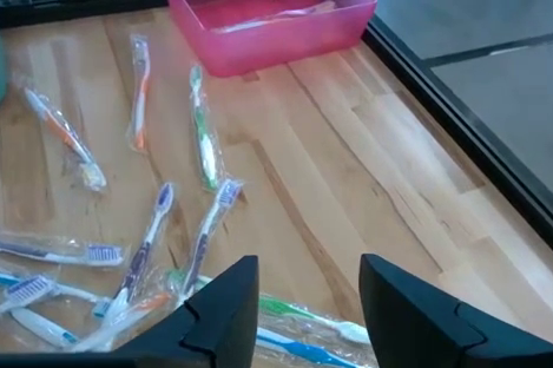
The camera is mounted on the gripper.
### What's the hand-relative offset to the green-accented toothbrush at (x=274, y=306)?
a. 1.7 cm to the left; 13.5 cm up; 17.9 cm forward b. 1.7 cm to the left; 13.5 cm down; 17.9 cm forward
b

